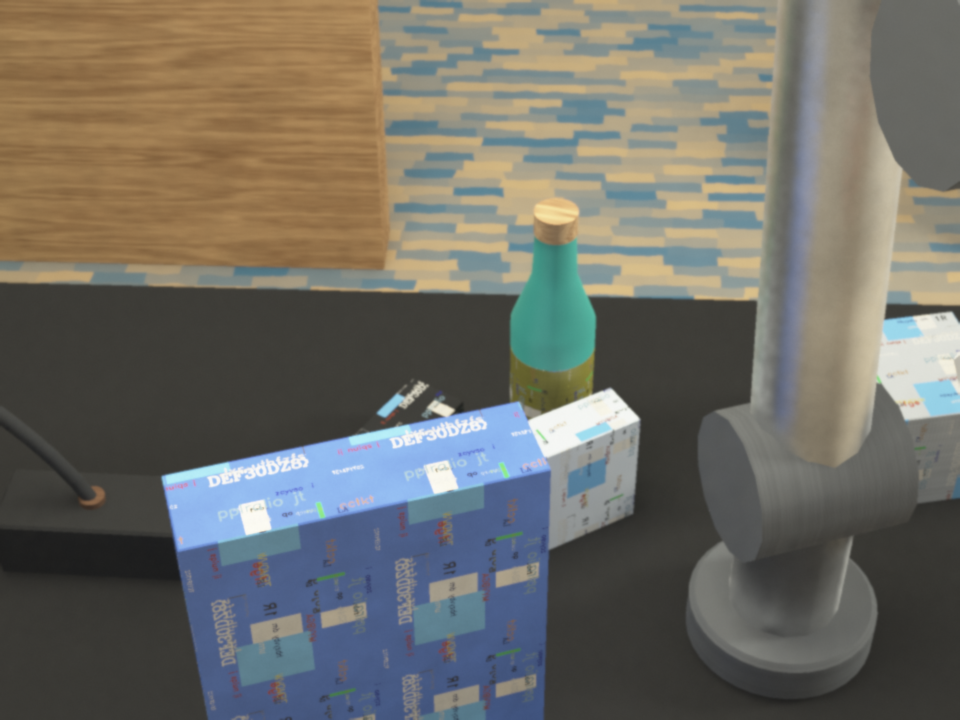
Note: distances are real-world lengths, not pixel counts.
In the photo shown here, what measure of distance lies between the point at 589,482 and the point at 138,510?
31.6 centimetres

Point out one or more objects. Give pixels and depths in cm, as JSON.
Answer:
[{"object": "bottle", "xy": [552, 319], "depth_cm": 111.6}]

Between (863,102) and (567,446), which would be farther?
(567,446)

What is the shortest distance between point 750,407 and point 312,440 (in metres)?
0.401

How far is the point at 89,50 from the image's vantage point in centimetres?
224.4

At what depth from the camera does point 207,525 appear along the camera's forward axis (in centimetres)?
77.8

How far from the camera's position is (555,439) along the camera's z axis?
1113mm

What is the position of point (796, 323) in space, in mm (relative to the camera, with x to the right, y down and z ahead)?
(178, -20, 910)

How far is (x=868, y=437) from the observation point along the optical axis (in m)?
0.971

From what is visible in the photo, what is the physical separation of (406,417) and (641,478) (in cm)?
18.2

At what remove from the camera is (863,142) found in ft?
2.757

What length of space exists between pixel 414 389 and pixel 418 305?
0.504ft

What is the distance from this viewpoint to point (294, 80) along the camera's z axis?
2260 mm

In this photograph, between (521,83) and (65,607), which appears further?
(521,83)

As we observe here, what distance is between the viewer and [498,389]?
4.250 feet

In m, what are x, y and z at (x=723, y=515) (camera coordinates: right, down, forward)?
(0.153, 0.097, 1.017)

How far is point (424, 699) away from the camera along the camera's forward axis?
0.894 m

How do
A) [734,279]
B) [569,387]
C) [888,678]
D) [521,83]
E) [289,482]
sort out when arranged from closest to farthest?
[289,482] < [888,678] < [569,387] < [734,279] < [521,83]
